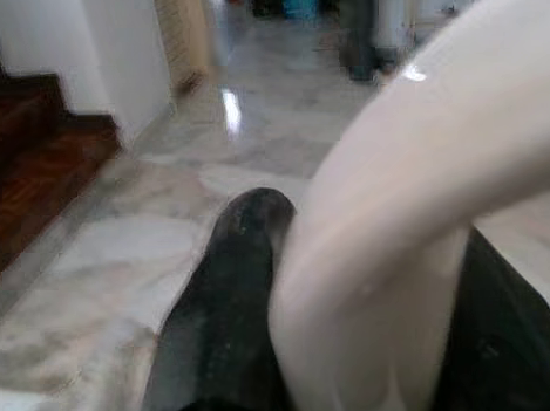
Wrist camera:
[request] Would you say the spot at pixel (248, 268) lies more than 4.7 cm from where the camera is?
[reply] Yes
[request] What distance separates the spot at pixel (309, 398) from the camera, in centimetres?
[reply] 6.3 cm
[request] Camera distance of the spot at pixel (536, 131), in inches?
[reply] 2.2 in
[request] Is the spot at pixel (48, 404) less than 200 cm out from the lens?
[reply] Yes
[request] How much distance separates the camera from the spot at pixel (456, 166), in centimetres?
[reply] 6.1 cm
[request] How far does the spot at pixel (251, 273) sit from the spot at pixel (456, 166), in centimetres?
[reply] 3.1 cm
